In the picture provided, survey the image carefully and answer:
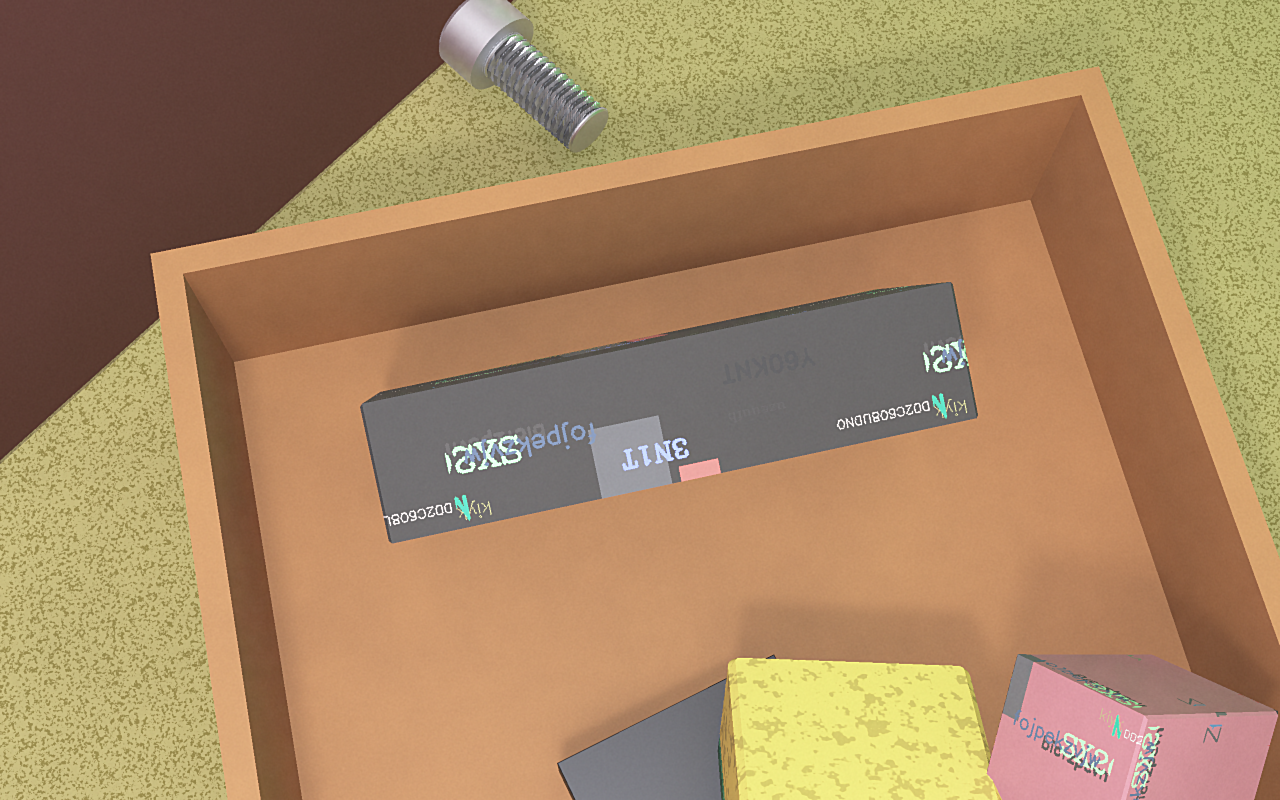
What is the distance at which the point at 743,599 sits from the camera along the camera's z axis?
0.56 m

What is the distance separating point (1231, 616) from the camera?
1.664 ft

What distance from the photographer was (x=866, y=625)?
55.2 centimetres

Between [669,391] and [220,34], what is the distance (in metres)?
0.66

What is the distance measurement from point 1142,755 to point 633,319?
0.24m

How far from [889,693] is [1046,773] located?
55 millimetres

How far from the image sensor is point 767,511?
0.56m

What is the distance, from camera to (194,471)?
0.49m

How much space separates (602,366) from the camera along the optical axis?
1.567 feet

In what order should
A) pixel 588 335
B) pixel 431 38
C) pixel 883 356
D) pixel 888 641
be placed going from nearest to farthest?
pixel 883 356 < pixel 888 641 < pixel 588 335 < pixel 431 38

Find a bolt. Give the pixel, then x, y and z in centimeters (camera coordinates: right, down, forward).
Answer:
[519, 70], at (-4.2, -11.5, 60.0)

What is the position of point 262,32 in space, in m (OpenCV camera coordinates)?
(-0.237, -0.230, 1.075)

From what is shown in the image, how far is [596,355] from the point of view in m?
0.48

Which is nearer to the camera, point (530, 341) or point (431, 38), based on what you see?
point (530, 341)

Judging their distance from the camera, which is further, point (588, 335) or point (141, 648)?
point (588, 335)

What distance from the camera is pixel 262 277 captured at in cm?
52.9

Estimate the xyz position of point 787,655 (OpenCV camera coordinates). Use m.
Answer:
(0.047, 0.082, 0.549)

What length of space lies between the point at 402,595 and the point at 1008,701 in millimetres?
200
